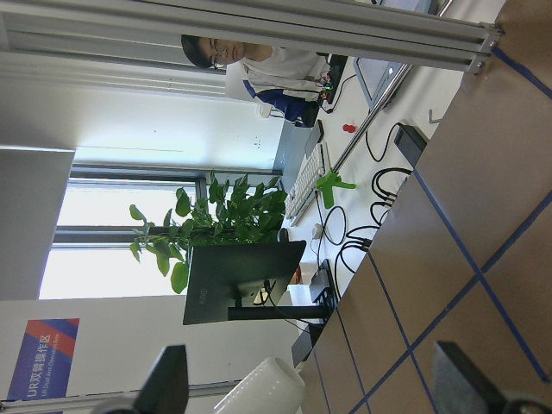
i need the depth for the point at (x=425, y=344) approx. 70.8 cm
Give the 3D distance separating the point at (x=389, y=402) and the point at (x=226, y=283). approx. 55.4 cm
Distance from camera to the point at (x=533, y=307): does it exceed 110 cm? nope
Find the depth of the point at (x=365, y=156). approx. 108.5 cm
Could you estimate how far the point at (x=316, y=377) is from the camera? approx. 122.2 cm
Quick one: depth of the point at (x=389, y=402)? approx. 82.2 cm
